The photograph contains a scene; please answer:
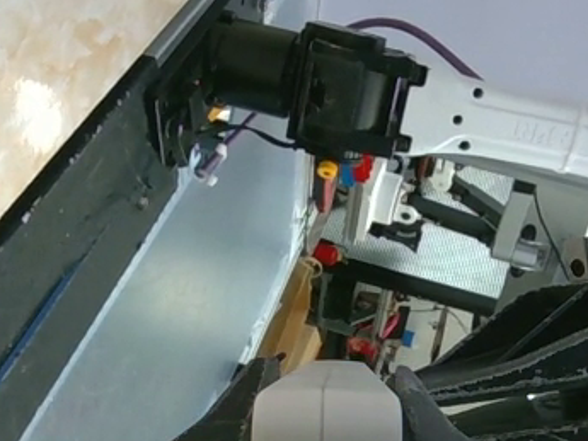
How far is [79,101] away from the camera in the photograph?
15.86 inches

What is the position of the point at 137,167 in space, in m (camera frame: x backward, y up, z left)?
(-0.487, 0.033, 0.101)

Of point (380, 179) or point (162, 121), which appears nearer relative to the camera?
point (162, 121)

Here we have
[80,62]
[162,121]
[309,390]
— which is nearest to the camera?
[309,390]

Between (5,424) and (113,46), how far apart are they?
0.215 m

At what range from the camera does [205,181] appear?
2.036 feet

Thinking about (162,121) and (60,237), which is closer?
(60,237)

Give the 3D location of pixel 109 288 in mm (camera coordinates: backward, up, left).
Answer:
(-484, -45, 119)

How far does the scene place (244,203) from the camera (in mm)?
764

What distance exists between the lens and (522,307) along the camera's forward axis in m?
0.221

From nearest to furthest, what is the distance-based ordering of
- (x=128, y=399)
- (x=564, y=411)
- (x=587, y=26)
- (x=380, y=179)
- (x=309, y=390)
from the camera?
(x=309, y=390) < (x=564, y=411) < (x=128, y=399) < (x=587, y=26) < (x=380, y=179)

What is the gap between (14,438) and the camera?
40.7 cm

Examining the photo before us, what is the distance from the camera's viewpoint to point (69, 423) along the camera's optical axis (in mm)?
475

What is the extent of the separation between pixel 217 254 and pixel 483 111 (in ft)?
1.035

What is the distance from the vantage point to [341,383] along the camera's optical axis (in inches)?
4.05

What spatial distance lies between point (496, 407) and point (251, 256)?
2.200ft

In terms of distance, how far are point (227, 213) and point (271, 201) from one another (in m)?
0.181

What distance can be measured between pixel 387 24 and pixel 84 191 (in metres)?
0.513

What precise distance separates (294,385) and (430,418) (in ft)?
0.074

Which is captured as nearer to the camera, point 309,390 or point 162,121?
point 309,390

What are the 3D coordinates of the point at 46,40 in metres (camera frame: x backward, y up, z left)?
(-0.359, 0.084, 0.115)

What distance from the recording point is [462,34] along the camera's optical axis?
2.727 ft

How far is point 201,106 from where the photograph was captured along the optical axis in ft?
1.757
